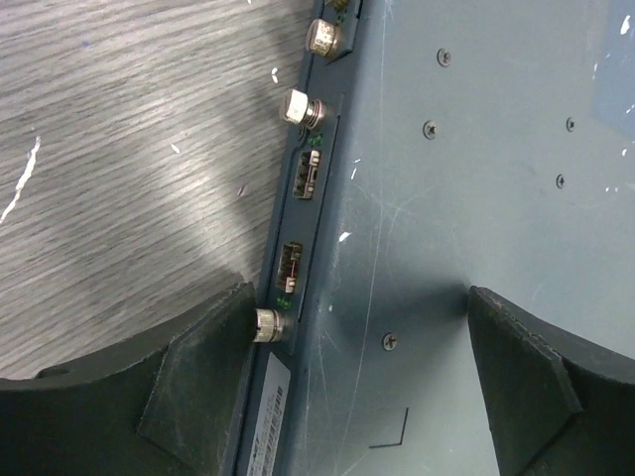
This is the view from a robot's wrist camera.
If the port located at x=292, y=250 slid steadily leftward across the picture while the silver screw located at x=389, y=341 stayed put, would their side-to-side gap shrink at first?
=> No.
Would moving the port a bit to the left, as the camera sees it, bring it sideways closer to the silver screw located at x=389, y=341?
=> No.
